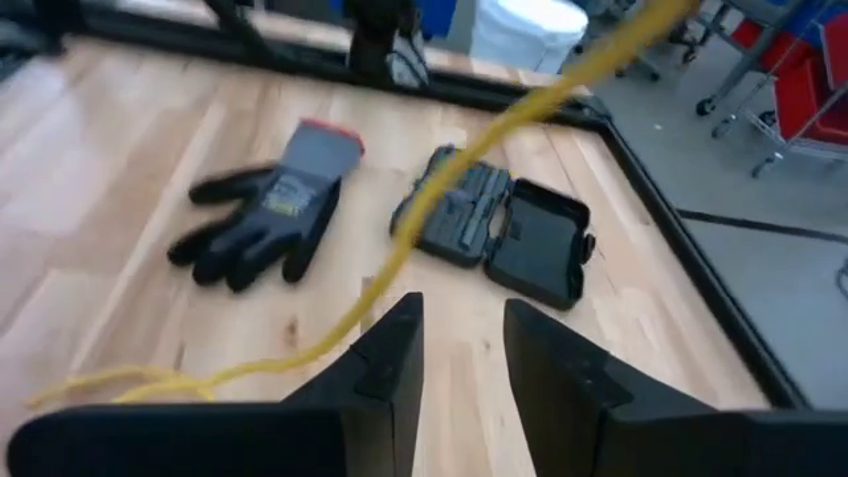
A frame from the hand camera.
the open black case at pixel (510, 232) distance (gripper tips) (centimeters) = 34.3
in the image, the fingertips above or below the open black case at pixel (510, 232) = below
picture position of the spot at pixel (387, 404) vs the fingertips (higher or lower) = lower
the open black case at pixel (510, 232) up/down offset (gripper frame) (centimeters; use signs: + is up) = -9.1
